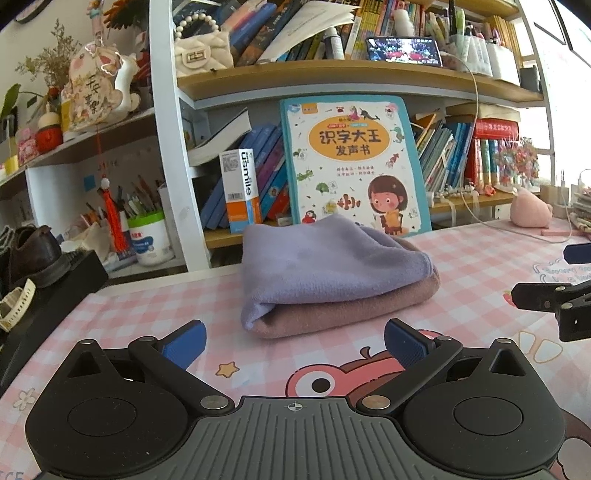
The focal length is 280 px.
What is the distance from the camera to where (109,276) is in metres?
0.481

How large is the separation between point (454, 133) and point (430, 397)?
67.7cm

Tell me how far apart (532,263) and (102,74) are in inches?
29.51

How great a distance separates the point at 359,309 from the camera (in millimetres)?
243

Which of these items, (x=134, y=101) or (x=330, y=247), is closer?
(x=330, y=247)

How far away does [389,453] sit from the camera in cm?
4.3

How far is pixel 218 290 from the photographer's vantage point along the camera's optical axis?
366mm

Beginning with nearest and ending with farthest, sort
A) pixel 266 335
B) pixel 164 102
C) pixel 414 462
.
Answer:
pixel 414 462
pixel 266 335
pixel 164 102

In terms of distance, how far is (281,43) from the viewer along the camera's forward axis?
33.3 centimetres

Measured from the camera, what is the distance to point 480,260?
333 mm

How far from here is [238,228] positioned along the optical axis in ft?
1.548

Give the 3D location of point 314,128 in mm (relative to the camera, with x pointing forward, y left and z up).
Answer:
(453, -31, 223)

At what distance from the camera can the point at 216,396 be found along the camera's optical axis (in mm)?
61

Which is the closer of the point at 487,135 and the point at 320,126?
the point at 320,126

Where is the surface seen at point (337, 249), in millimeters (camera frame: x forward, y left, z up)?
(317, -47, 6)

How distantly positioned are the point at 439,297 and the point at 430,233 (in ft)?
0.669

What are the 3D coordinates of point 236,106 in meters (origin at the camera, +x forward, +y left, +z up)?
(0.609, 0.149, 0.371)

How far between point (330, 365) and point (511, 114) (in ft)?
2.666

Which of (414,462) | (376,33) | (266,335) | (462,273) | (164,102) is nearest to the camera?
(414,462)

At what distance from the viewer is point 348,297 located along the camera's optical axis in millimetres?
234

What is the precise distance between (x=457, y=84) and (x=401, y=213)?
1.206 ft

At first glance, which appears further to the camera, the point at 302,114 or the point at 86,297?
the point at 302,114

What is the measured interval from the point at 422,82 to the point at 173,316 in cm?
65.1
